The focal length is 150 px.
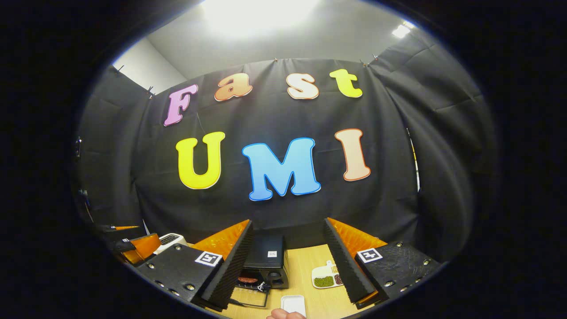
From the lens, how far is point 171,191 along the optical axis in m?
0.577

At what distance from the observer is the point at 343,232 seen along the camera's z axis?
107 millimetres

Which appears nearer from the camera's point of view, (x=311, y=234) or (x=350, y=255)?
(x=350, y=255)

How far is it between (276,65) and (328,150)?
706 mm

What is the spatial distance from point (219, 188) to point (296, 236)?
45.9 cm

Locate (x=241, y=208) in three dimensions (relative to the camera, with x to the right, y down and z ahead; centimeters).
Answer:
(-20.2, 24.9, 61.5)

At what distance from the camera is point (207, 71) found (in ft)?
4.179

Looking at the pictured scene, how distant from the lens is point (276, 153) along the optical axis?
63.6 centimetres

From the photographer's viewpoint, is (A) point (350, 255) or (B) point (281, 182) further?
(B) point (281, 182)

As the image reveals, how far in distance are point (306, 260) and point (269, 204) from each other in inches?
14.11

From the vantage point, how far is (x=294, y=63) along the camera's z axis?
724mm

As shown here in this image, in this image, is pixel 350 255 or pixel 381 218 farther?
pixel 381 218

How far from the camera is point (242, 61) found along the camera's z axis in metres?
1.196

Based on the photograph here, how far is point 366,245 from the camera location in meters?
0.077

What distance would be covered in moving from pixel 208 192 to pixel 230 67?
0.913 meters

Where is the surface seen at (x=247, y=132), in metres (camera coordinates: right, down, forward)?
(-0.176, -0.161, 0.644)

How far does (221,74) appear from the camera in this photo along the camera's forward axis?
68.8 centimetres

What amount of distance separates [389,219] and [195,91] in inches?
58.30

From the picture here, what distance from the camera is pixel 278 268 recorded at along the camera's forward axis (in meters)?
0.293

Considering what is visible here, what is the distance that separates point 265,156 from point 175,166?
51.1 cm

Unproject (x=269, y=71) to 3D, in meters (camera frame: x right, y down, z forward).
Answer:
(-0.095, -0.645, 0.703)
